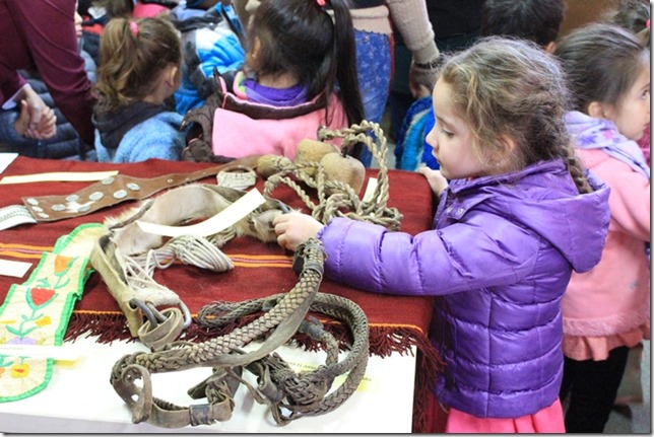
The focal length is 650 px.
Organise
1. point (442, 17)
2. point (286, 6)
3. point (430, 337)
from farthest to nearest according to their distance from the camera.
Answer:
point (442, 17) → point (286, 6) → point (430, 337)

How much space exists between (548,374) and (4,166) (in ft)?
3.93

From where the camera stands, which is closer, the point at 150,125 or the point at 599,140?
the point at 599,140

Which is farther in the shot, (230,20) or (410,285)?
(230,20)

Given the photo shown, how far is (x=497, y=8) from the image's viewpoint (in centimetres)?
181

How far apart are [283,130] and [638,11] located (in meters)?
0.97

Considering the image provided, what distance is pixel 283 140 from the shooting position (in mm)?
1494

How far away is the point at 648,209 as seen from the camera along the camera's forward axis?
49.3 inches

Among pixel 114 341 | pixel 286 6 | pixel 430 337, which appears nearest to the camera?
pixel 114 341

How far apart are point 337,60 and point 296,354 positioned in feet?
2.88

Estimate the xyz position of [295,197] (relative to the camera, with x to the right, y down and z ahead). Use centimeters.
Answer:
(-6, -4, 130)

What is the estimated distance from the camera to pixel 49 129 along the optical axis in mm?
2082

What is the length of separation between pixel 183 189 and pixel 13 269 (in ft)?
1.01

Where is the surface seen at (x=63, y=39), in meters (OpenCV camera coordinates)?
(-0.69, -0.47, 1.71)

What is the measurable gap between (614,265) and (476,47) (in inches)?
24.3

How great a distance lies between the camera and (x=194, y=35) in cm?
219

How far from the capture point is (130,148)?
5.50 feet

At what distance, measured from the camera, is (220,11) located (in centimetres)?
225

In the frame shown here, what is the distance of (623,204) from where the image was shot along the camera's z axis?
1266mm

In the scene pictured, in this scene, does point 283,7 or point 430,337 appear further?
point 283,7

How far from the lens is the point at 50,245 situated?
112 centimetres

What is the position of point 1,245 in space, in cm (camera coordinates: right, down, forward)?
(-55, 5, 111)

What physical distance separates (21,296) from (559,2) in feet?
5.21
